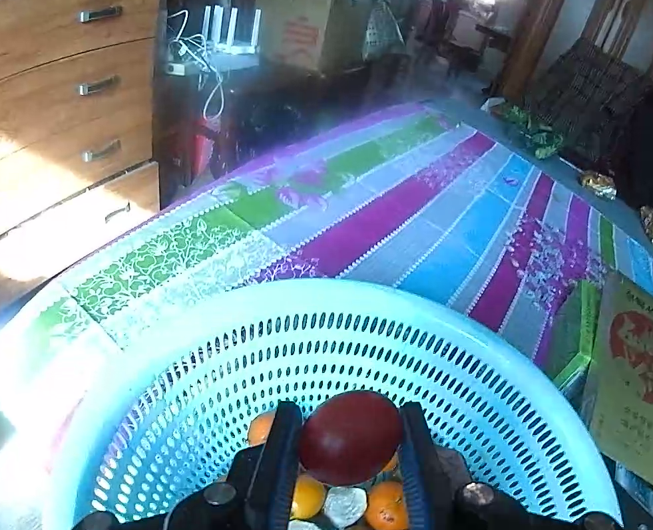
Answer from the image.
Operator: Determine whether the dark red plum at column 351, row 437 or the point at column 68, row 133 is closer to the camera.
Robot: the dark red plum at column 351, row 437
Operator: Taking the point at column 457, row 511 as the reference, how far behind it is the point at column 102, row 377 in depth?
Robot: 12.6 cm
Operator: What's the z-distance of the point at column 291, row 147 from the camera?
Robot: 66.9 cm
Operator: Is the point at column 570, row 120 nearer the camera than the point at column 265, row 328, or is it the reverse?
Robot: the point at column 265, row 328
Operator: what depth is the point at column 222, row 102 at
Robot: 113.2 cm
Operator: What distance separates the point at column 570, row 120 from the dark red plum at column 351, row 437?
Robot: 201.4 cm
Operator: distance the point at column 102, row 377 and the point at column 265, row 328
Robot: 11.6 cm
